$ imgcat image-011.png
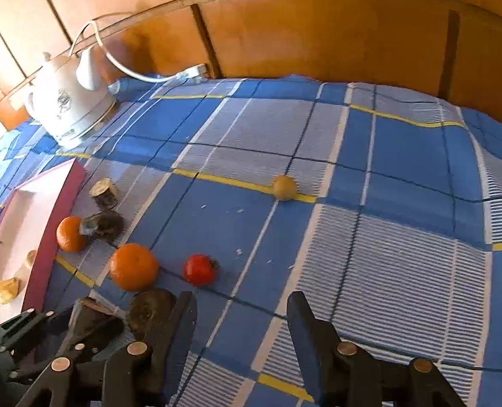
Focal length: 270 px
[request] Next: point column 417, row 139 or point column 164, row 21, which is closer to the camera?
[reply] point column 417, row 139
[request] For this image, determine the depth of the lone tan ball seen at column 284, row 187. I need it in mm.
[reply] 232 millimetres
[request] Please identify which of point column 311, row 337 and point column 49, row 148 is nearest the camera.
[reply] point column 311, row 337
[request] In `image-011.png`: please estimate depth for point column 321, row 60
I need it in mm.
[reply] 358 millimetres
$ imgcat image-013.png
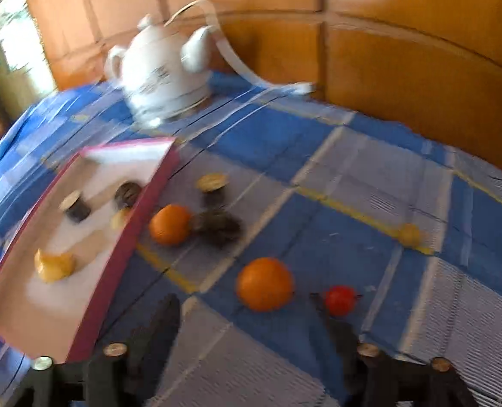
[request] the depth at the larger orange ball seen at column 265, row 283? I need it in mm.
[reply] 182 millimetres
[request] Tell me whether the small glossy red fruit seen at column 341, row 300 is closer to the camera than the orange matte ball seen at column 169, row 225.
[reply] yes
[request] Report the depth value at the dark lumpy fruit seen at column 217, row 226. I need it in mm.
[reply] 221 millimetres
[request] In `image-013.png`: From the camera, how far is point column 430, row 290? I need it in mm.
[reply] 192 millimetres
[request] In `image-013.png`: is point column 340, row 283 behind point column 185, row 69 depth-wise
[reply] no
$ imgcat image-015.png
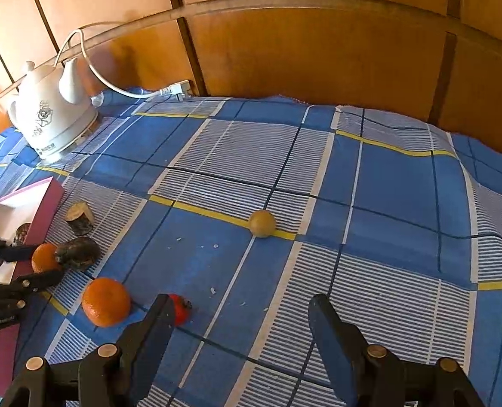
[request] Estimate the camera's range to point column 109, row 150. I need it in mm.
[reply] 356 millimetres
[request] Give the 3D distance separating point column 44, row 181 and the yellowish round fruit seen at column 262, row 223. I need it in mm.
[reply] 322 millimetres
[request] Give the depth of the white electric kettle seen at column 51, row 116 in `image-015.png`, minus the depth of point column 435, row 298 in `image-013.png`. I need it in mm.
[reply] 154 millimetres
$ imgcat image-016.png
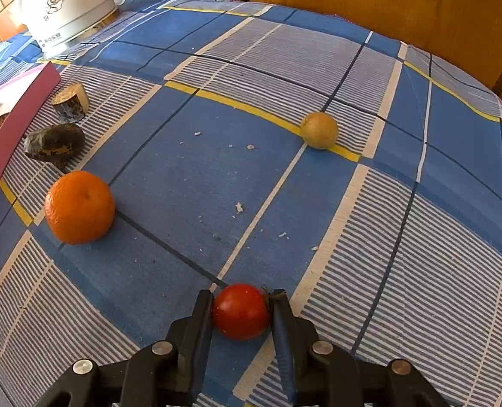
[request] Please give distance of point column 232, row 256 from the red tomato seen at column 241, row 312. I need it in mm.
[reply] 35 millimetres
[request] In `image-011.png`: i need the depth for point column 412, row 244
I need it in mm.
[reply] 190 millimetres
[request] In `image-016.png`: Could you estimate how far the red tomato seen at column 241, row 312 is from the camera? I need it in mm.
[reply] 102 millimetres
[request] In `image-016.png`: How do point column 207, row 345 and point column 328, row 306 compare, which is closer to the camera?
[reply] point column 207, row 345
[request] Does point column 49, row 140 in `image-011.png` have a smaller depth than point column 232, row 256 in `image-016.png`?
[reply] no
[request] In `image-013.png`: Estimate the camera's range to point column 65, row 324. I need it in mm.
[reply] 190 millimetres
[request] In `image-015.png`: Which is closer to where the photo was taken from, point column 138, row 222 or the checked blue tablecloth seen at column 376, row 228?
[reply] the checked blue tablecloth seen at column 376, row 228
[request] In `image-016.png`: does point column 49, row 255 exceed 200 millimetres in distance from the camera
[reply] no
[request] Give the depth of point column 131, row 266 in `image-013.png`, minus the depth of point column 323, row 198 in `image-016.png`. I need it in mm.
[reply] 88 millimetres
